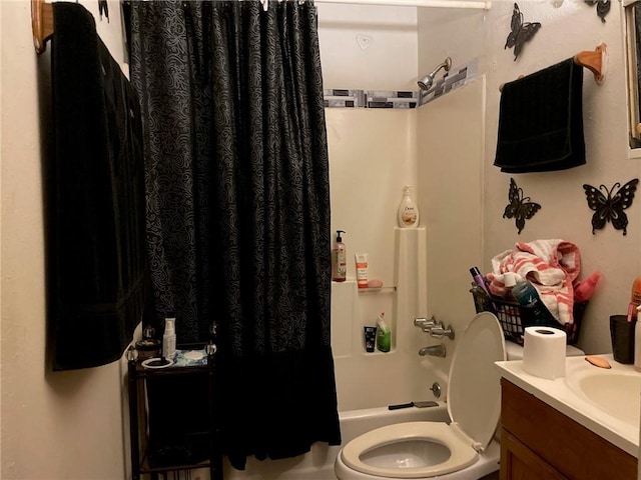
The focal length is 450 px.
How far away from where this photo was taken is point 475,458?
1.54m

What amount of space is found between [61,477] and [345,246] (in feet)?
5.50

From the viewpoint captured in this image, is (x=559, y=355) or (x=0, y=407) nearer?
(x=0, y=407)

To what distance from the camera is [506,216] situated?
70.5 inches

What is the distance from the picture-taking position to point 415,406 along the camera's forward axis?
6.80ft

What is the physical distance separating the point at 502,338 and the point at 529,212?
490 mm

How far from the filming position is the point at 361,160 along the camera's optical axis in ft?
8.13

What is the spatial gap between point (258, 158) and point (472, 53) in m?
1.07

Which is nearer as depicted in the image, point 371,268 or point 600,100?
point 600,100

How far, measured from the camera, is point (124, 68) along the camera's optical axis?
181cm

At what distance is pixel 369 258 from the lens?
251 cm

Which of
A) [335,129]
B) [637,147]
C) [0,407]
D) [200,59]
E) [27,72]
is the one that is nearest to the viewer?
[0,407]

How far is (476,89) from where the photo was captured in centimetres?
195

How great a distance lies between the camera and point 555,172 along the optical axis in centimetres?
151

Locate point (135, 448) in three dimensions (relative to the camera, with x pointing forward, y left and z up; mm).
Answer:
(1644, 671, -758)

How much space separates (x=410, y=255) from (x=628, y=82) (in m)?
1.44

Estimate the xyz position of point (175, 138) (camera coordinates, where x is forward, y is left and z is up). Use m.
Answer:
(1.83, 0.58, 0.41)

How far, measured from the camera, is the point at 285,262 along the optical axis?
1.93 meters

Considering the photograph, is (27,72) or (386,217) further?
(386,217)

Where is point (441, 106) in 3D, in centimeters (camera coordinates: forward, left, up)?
(226, -60, 67)

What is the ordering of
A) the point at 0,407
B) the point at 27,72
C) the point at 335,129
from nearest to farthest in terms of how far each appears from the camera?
the point at 0,407
the point at 27,72
the point at 335,129

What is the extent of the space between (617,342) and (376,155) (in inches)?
62.7

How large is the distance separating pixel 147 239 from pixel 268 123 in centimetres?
68
